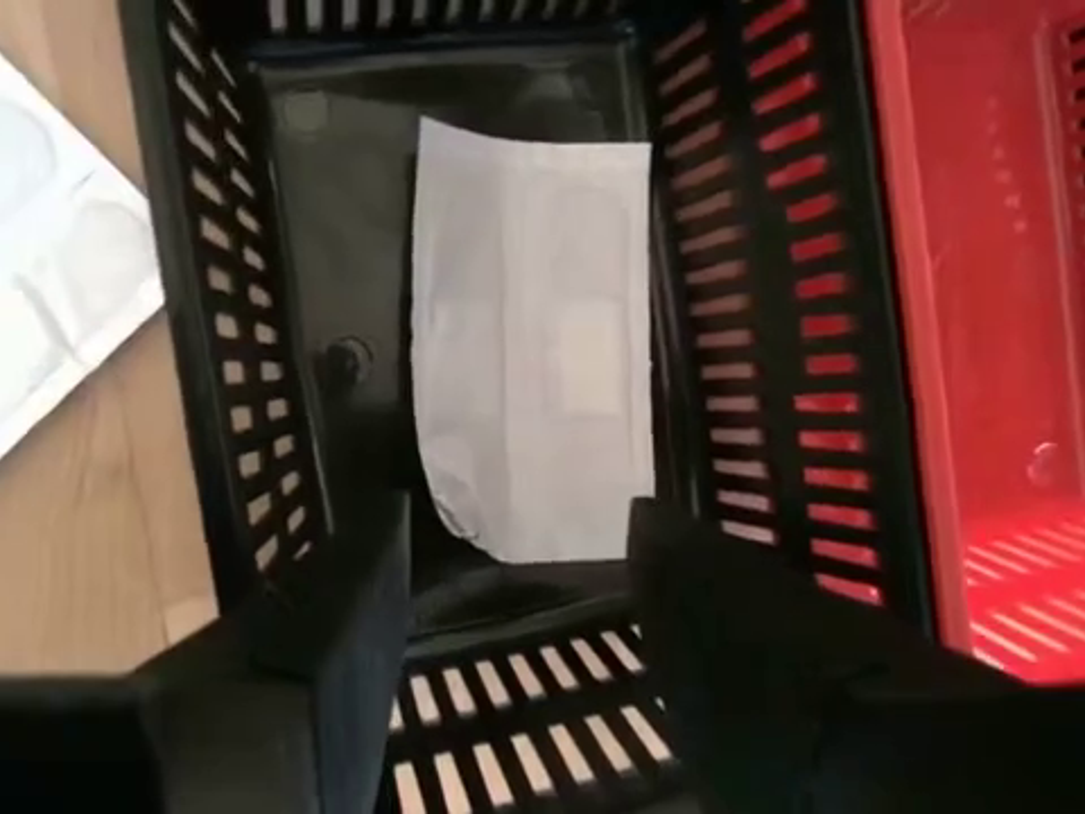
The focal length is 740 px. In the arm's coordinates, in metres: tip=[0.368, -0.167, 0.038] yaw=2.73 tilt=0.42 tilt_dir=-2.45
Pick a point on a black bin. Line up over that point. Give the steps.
Black bin: at (224, 340)
Where the gripper would land: (462, 495)
Offset right in the picture ≈ -0.044 m
Offset up in the picture ≈ 0.028 m
Picture right, in the arm's axes = (cos(yaw), sin(yaw)) = (cos(2.73), sin(2.73)) = (-0.916, 0.400)
Picture up, in the arm's axes = (-sin(yaw), cos(yaw)) = (-0.400, -0.916)
Move = offset right × picture right + offset up × picture up = -0.044 × (-0.916, 0.400) + 0.028 × (-0.400, -0.916) = (0.029, -0.043) m
New position = tip + move = (0.368, -0.167) + (0.029, -0.043) = (0.397, -0.210) m
Distance to move = √(0.029² + (-0.043)²) = 0.052 m
Already lined up (within 0.02 m)? 0.052 ≥ 0.02, so no
